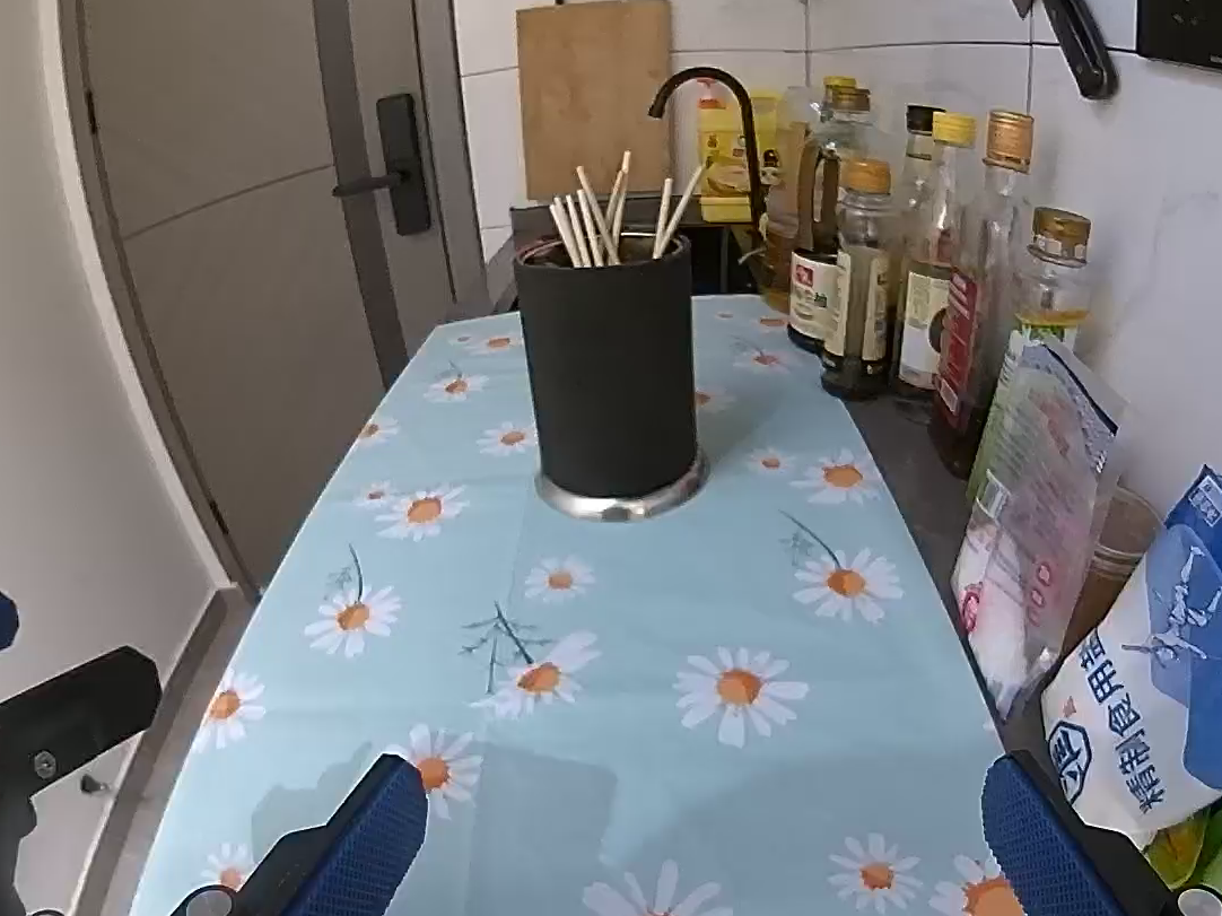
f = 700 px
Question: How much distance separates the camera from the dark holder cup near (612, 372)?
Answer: 384 mm

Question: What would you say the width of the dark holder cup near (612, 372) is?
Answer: 100 mm

